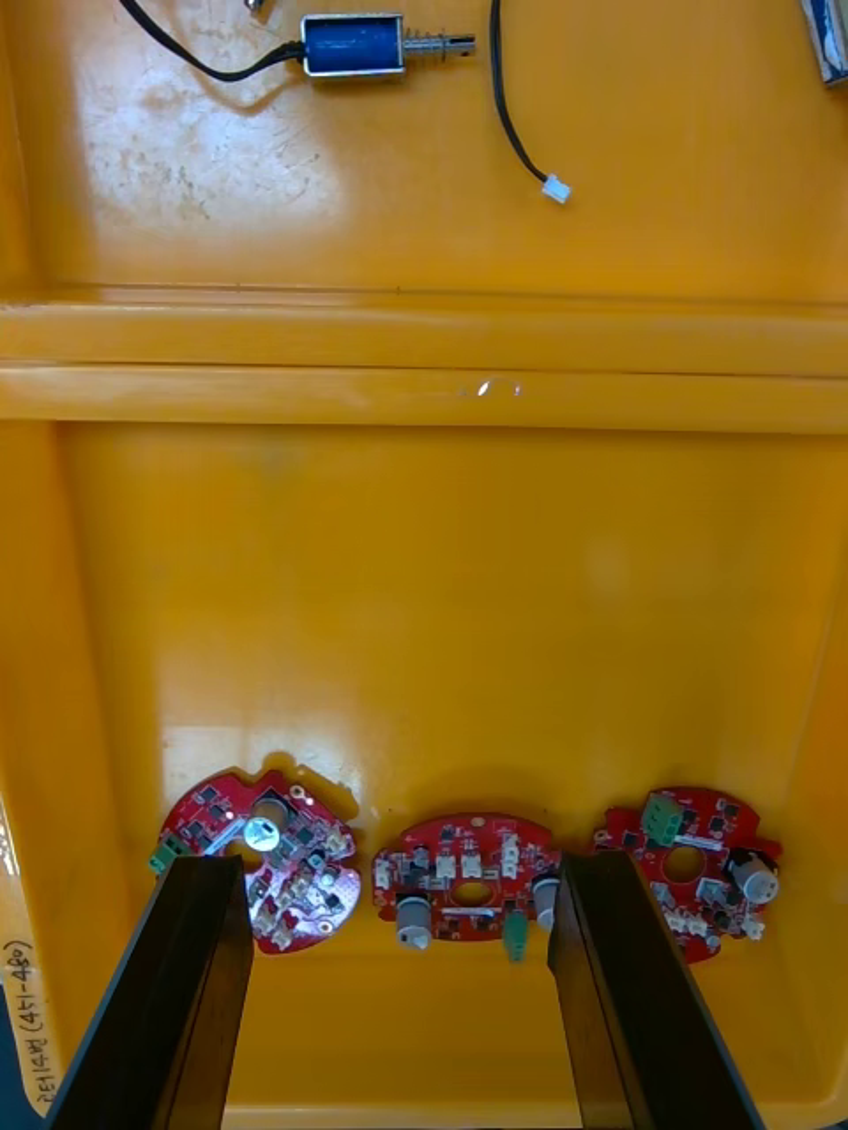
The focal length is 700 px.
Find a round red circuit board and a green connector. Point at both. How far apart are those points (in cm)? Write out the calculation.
Round red circuit board: at (301, 888), depth ≈ 30.5 cm
Green connector: at (661, 818), depth ≈ 29.8 cm
Gap in the image plane ≈ 16.0 cm
Depth gap = 30.5 − 29.8 = 0.7 cm
Distance = √(gap in the image plane² + depth gap²) = √(16.0² + 0.7²) = 16.0 cm
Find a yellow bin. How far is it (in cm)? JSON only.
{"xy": [352, 442], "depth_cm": 25.3}
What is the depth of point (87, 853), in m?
0.282
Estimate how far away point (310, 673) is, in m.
0.284
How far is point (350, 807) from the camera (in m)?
0.306
